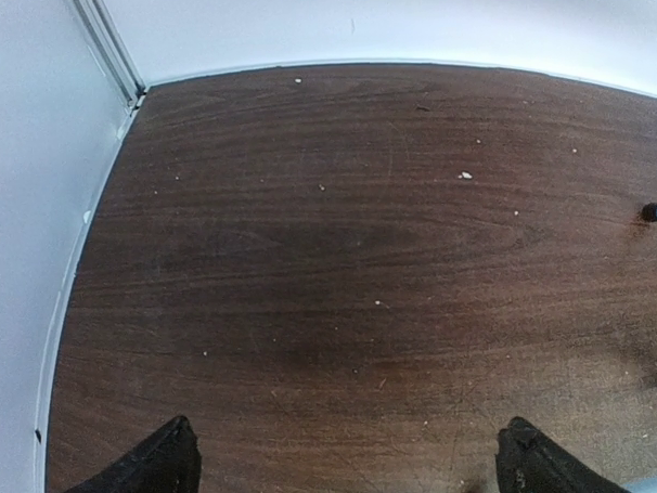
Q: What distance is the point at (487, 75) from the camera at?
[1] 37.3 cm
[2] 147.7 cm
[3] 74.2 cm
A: 1
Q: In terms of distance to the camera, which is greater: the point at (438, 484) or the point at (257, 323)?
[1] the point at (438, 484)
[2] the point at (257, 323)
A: 2
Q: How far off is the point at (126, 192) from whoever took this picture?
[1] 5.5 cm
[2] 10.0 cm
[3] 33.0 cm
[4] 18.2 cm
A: 3
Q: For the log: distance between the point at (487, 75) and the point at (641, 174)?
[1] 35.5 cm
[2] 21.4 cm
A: 2
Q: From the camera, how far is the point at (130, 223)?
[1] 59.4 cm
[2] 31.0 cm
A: 2
